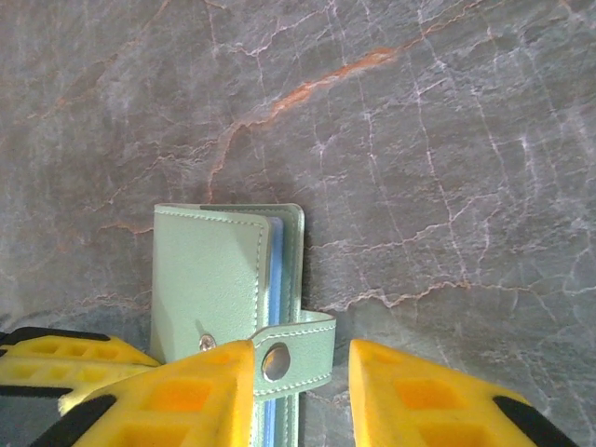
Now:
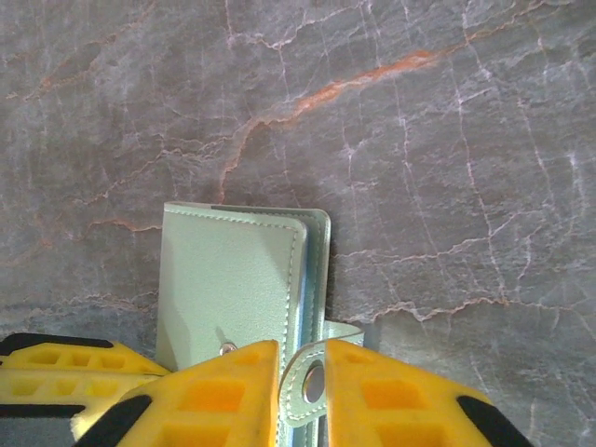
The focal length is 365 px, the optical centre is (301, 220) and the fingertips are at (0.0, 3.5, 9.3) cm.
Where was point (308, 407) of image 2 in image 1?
[270, 385]
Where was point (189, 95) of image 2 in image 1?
[180, 104]
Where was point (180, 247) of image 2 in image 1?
[167, 246]
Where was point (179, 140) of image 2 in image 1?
[172, 146]
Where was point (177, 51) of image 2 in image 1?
[169, 64]
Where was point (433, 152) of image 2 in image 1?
[396, 143]
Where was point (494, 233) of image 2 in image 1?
[454, 218]
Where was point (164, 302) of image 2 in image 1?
[155, 298]
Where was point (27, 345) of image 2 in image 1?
[31, 337]
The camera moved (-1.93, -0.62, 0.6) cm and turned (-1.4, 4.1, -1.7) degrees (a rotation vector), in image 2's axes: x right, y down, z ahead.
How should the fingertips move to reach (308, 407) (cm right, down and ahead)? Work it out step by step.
Same point in image 1: (270, 385)
Lens distortion: small
With the camera's turn undone = (270, 385) rotated by (1.4, -4.1, 1.7) degrees = (239, 374)
Disparity in x = 239 - 308 = -69 px
Pixels from centre = 239 - 301 = -62 px
Depth = (focal length * move right - pixels from centre * move ahead) / disparity = (365 * (-1.93) - (-62) * 0.6) / (-69) = (-704.45 - (-37.2)) / (-69) = -667.25 / (-69) = 9.7 cm
Right of the camera = (x - centre x) * depth / focal length = (308 - 301) * 9.7 / 365 = 0.2 cm
Down from the camera = (y - centre y) * depth / focal length = (407 - 220) * 9.7 / 365 = 5.0 cm
Offset = (right, down, depth) - fingertips = (0.2, 5.0, 9.7) - (0.0, 3.5, 9.3) = (0.2, 1.5, 0.4) cm
Is that point where the fingertips would close? maybe
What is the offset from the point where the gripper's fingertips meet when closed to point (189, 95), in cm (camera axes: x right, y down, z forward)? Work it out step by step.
Same point in image 1: (180, 104)
Lens distortion: small
With the camera's turn undone = (180, 104) rotated by (1.4, -4.1, 1.7) degrees = (153, 87)
Disparity in x = 153 - 189 = -36 px
Pixels from centre = 153 - 301 = -148 px
Depth = (focal length * move right - pixels from centre * move ahead) / disparity = (365 * (-1.93) - (-148) * 0.6) / (-36) = (-704.45 - (-88.8)) / (-36) = -615.65 / (-36) = 17.1 cm
Right of the camera = (x - centre x) * depth / focal length = (189 - 301) * 17.1 / 365 = -5.2 cm
Down from the camera = (y - centre y) * depth / focal length = (95 - 220) * 17.1 / 365 = -5.9 cm
Offset = (right, down, depth) - fingertips = (-5.2, -5.9, 17.1) - (0.0, 3.5, 9.3) = (-5.2, -9.4, 7.8) cm
Is that point where the fingertips would close? no
